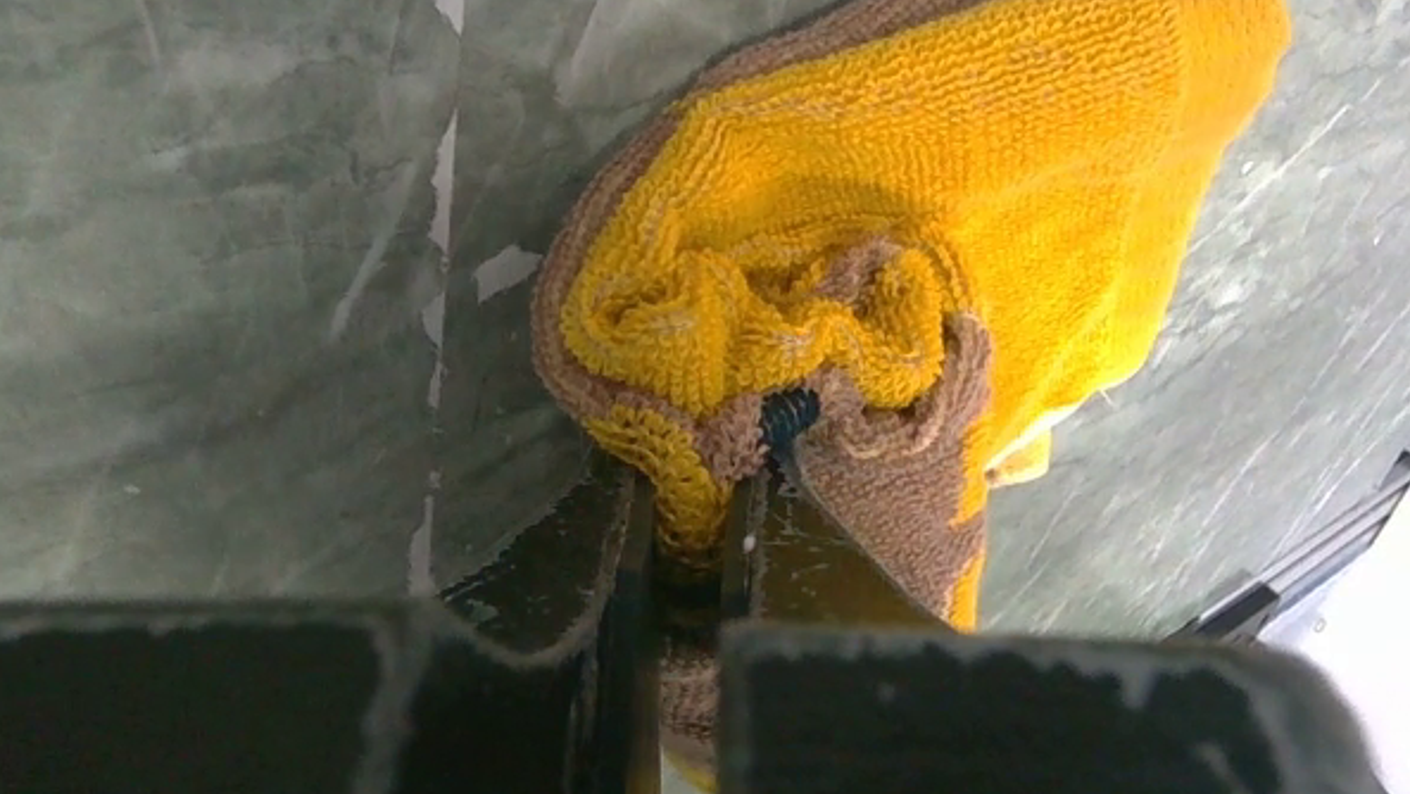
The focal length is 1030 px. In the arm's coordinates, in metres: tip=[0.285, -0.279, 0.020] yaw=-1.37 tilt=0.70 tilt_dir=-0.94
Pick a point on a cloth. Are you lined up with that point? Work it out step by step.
Cloth: pixel (880, 231)
Going straight down, the gripper lands at: (650, 359)
Offset right in the picture ≈ 0.021 m
Offset up in the picture ≈ 0.031 m
Picture right, in the arm's axes = (cos(yaw), sin(yaw)) = (cos(-1.37), sin(-1.37)) = (0.199, -0.980)
Picture up, in the arm's axes = (-sin(yaw), cos(yaw)) = (0.980, 0.199)
Move = offset right * picture right + offset up * picture up = 0.021 * (0.199, -0.980) + 0.031 * (0.980, 0.199) = (0.035, -0.014) m
Target = tip + move = (0.285, -0.279) + (0.035, -0.014) = (0.320, -0.293) m
Distance to move = sqrt(0.035^2 + (-0.014)^2) = 0.038 m
Lined up (within 0.02 m)? 0.038 >= 0.02, so no
